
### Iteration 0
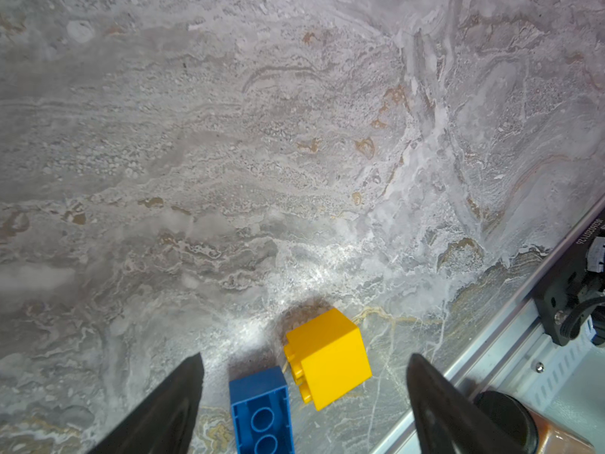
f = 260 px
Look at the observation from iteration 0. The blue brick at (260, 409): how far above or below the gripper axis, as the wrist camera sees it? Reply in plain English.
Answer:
In the gripper's frame, the blue brick at (260, 409) sits relative to its pointing line, up or down, at 6.4 centimetres down.

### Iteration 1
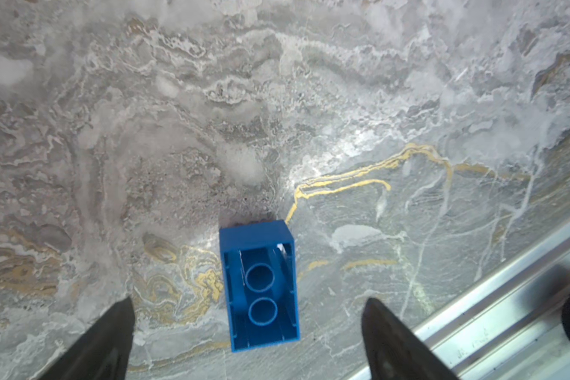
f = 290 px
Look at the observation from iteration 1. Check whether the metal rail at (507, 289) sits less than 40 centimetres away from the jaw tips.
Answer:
Yes
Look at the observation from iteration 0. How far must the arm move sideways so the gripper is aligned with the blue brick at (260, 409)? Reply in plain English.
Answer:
The sideways correction needed to align the end effector with the blue brick at (260, 409) is 2.4 centimetres to the left.
